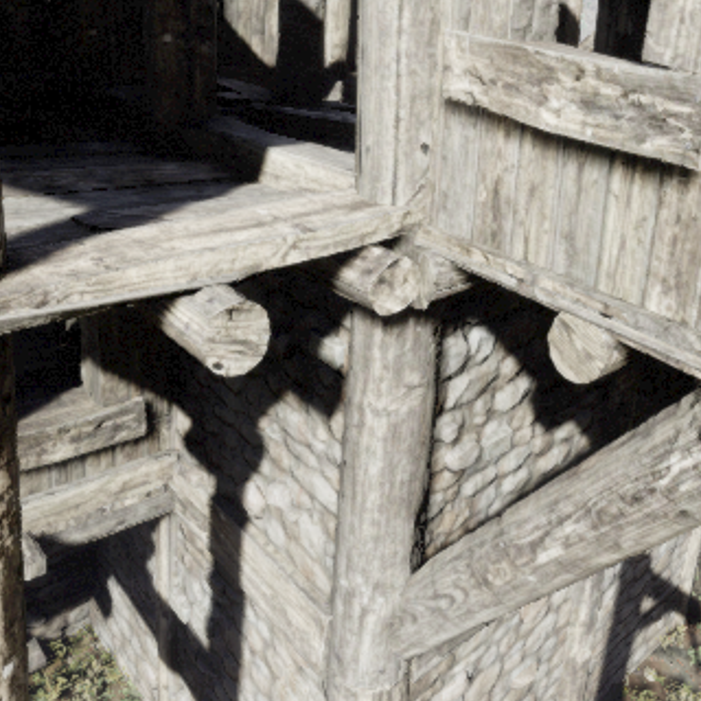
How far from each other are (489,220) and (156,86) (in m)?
3.14

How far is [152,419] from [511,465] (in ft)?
9.96

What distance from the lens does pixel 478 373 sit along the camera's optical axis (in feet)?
15.2

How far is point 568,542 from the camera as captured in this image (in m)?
3.33

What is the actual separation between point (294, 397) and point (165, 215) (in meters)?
1.70

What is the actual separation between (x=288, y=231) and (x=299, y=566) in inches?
115

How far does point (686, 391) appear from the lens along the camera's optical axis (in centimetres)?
693

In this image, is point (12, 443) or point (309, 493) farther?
point (309, 493)

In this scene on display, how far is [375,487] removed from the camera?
14.1 ft

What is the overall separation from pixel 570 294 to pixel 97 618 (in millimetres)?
8202

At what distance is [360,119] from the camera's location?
3.55 m

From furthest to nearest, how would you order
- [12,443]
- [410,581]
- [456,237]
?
[410,581]
[456,237]
[12,443]

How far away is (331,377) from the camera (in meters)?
4.51

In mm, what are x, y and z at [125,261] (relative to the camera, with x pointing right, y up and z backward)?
(-858, 364, -2815)

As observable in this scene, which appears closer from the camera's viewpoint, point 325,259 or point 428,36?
point 428,36

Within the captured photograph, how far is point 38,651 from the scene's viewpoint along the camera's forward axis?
9.04 meters

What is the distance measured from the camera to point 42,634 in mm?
9301

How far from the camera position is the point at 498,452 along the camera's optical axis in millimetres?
4974

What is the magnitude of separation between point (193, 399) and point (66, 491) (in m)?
1.15

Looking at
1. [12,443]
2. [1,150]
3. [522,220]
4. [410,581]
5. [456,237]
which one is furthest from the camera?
[1,150]

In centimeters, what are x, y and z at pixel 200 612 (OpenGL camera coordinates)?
(-123, -216, -661)

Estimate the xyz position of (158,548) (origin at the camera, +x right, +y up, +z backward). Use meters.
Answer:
(-1.72, -1.76, -7.11)
